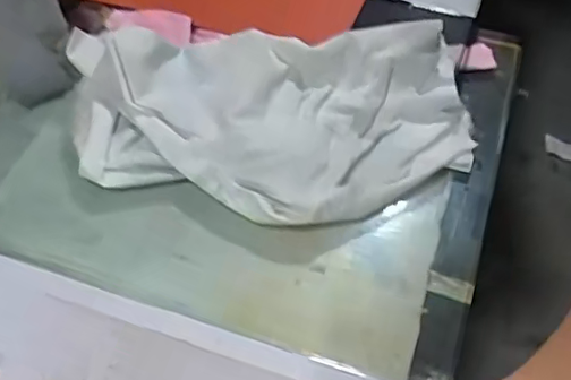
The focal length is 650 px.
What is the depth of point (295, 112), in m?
0.432
